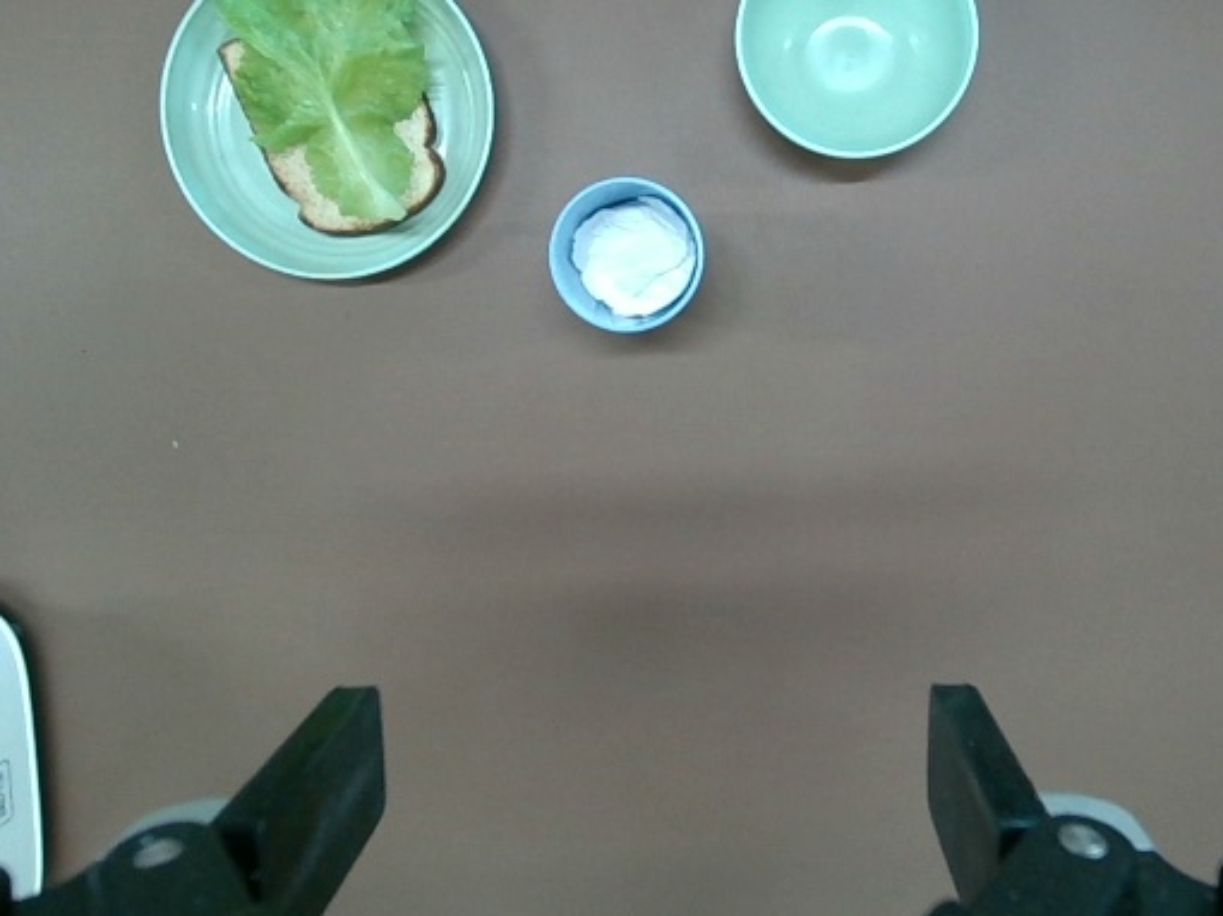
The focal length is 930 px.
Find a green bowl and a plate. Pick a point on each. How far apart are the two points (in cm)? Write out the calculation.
Green bowl: pixel (857, 34), depth ≈ 55.7 cm
Plate: pixel (202, 157), depth ≈ 55.6 cm
Difference across the image ≈ 40.1 cm
Depth difference = 55.7 - 55.6 = 0.1 cm
Distance = sqrt(difference across the image^2 + depth difference^2) = sqrt(40.1^2 + 0.1^2) = 40.1 cm
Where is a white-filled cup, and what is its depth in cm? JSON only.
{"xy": [627, 252], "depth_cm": 52.9}
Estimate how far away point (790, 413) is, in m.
0.58
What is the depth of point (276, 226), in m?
0.56
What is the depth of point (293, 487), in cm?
58.9
